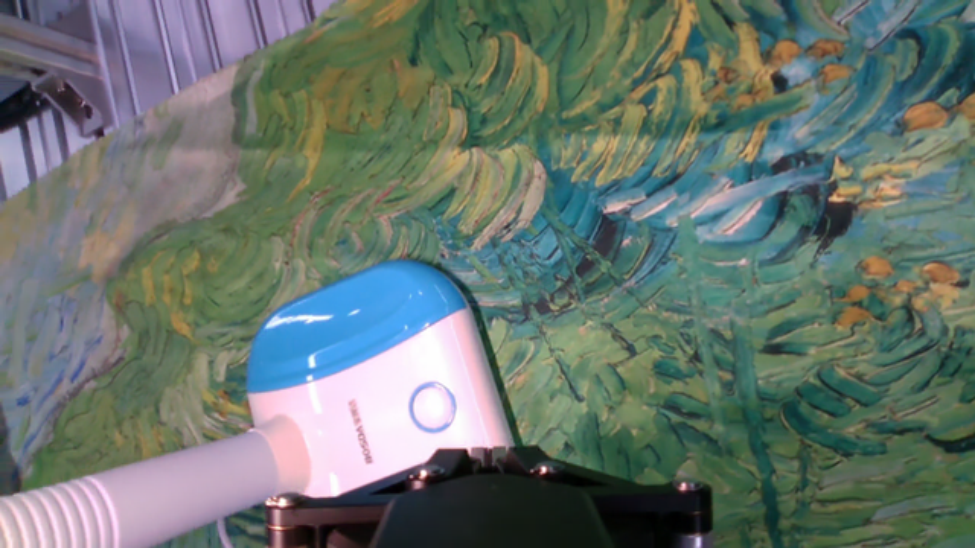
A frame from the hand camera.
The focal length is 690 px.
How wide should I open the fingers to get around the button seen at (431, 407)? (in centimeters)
2.5 centimeters.
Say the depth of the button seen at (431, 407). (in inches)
14.3 inches.
